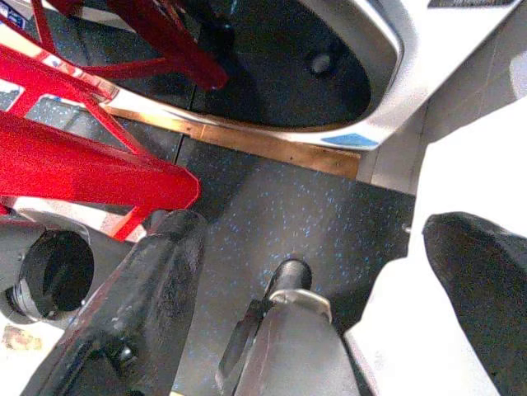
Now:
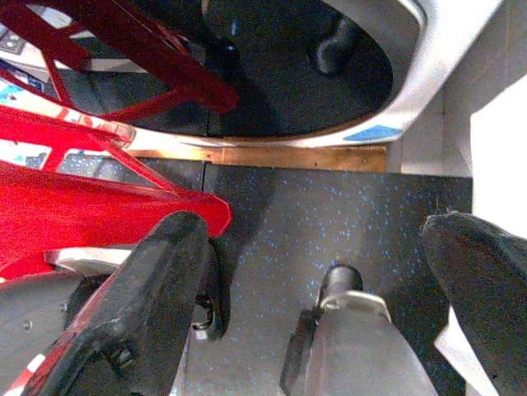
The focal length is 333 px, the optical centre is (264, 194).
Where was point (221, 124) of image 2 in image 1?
[206, 100]
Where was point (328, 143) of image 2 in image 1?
[307, 141]
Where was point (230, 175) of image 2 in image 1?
[205, 152]
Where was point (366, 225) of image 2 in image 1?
[326, 226]
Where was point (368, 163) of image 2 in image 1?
[340, 168]
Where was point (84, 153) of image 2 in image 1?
[60, 101]
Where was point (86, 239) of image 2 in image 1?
[46, 191]
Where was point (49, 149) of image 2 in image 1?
[23, 89]
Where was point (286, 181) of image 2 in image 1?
[259, 169]
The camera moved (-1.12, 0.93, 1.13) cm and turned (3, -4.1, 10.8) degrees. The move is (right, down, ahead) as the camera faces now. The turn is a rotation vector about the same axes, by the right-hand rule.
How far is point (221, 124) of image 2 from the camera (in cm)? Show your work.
Match in image 1: (206, 100)
Lens distortion: small
With the camera's turn undone = (206, 100) rotated by (-3, 4.1, -10.8) degrees = (216, 129)
Shift in x = 216 − 221 = -5 px, too small to triangulate
Estimated depth ≈ 59.9 cm
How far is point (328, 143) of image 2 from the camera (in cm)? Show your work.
Match in image 1: (307, 141)
Lens distortion: small
With the camera's turn undone = (307, 141) rotated by (-3, 4.1, -10.8) degrees = (322, 149)
Shift in x = 322 − 328 = -6 px, too small to triangulate
Estimated depth ≈ 63.9 cm
